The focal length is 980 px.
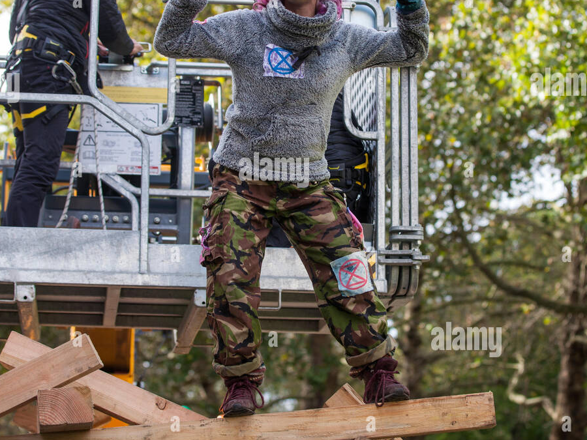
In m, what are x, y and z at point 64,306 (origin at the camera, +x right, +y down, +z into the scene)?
(-1.30, 0.49, 5.57)

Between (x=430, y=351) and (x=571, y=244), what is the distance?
5.80 meters

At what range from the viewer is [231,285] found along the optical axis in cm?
387

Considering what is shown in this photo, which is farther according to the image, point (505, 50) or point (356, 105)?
point (505, 50)

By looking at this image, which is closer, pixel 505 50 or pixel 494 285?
pixel 505 50

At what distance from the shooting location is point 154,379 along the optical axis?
18717 mm

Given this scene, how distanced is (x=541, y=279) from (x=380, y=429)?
1571 centimetres

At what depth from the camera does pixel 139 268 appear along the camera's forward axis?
15.9ft

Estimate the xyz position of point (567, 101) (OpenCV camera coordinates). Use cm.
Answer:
(337, -146, 1214)

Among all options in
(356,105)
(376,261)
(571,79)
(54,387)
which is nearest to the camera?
(54,387)

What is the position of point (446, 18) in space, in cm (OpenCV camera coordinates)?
(259, -342, 1668)

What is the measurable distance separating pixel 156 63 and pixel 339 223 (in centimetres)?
277

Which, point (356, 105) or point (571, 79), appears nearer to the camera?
point (356, 105)

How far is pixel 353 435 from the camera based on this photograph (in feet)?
12.7

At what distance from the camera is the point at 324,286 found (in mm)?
4060

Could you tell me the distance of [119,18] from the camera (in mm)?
5887

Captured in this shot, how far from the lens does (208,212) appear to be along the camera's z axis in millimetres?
4068

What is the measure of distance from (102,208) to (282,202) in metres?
1.62

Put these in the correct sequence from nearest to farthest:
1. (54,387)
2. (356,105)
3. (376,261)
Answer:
(54,387), (376,261), (356,105)

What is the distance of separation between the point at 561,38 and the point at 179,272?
8.59 m

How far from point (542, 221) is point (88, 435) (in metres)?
12.0

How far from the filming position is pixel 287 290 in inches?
195

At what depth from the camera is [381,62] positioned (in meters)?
4.34
